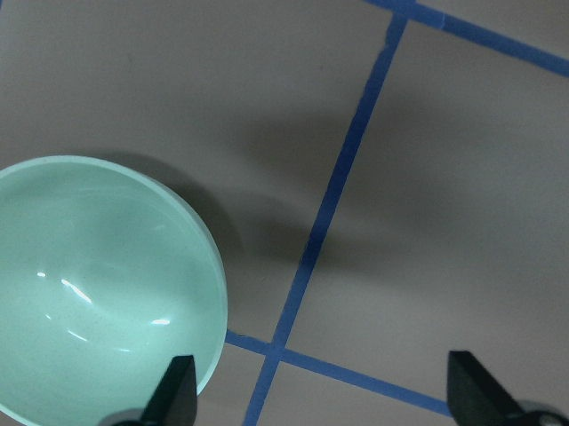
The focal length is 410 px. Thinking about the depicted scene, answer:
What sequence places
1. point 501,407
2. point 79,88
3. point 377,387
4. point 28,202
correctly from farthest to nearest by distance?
point 377,387 → point 79,88 → point 28,202 → point 501,407

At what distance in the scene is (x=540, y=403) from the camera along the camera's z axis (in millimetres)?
273

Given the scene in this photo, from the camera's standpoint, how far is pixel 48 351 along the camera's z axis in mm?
245

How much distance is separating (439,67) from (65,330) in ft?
0.91

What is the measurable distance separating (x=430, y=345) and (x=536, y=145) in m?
0.14

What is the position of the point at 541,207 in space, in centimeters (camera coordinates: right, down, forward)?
(15.6, -0.5, 25.2)

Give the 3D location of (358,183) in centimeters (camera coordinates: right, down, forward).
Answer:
(4.4, -1.9, 25.5)

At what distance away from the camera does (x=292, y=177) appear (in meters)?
0.26

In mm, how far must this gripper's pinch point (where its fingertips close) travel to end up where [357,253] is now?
112

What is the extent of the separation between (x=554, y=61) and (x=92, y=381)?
332 millimetres

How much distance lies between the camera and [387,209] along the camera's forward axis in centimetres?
25.8

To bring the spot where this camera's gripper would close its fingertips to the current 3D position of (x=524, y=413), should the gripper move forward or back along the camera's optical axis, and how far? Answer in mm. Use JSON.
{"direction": "back", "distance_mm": 50}

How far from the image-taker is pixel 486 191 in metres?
0.25

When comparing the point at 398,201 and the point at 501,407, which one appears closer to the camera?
the point at 501,407

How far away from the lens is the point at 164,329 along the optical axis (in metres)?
0.26

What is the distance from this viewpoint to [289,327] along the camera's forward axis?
0.890 feet

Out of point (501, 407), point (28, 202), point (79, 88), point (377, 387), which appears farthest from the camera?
point (377, 387)

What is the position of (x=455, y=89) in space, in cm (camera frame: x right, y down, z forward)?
(10.1, -7.5, 24.6)

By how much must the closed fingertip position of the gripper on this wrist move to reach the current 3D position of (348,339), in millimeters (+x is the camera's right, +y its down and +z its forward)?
(28, 25, 111)

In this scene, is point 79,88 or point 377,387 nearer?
point 79,88

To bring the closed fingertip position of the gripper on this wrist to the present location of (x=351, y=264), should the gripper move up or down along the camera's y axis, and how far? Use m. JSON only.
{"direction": "up", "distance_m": 0.026}

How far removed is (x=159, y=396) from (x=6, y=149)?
0.719ft

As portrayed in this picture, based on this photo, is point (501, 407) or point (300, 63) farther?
point (300, 63)

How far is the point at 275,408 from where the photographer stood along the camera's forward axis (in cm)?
28.0

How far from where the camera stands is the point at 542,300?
0.26 meters

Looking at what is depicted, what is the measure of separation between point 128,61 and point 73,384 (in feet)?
0.64
